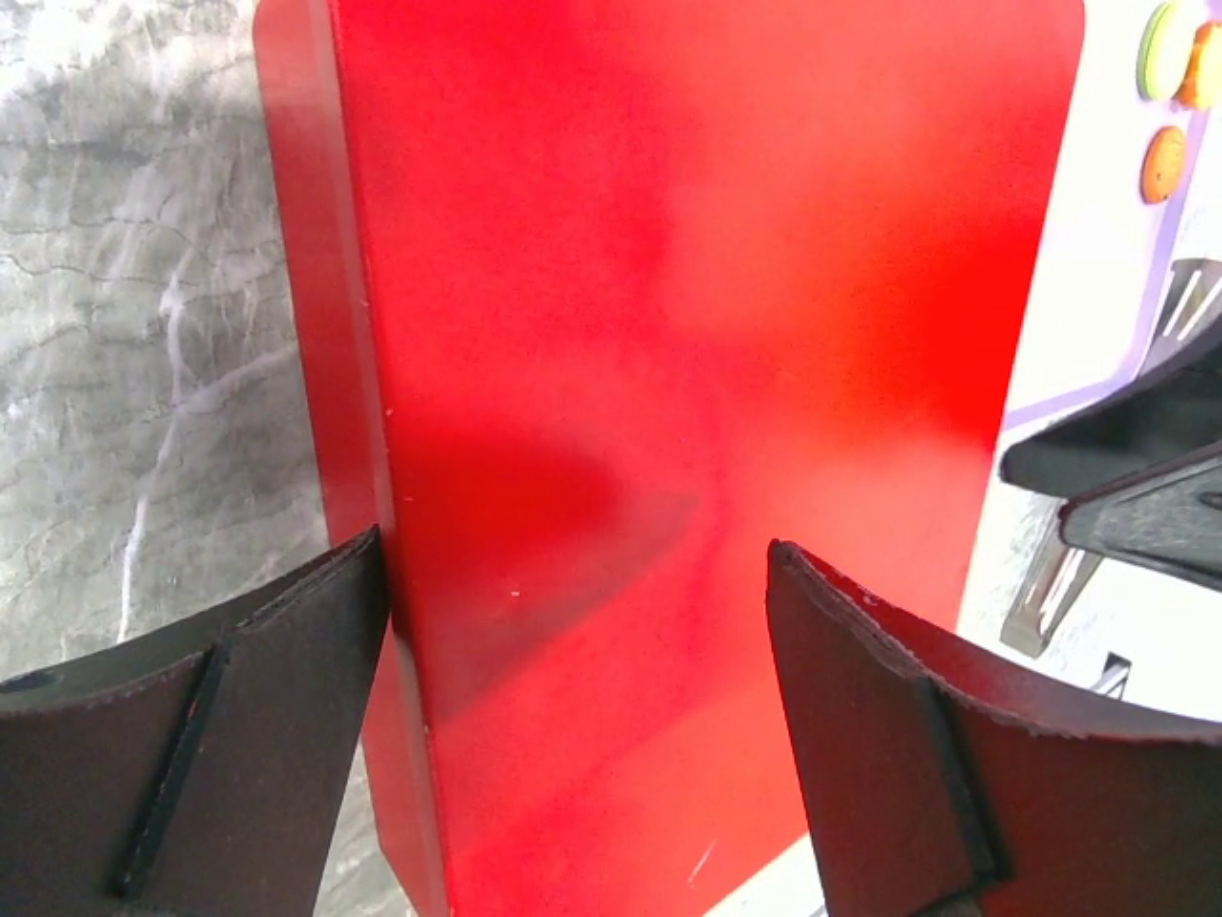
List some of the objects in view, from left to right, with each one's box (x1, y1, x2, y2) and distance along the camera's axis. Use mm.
green round slice: [1138, 0, 1201, 101]; 377 mm
orange round cookie: [1140, 126, 1186, 204]; 420 mm

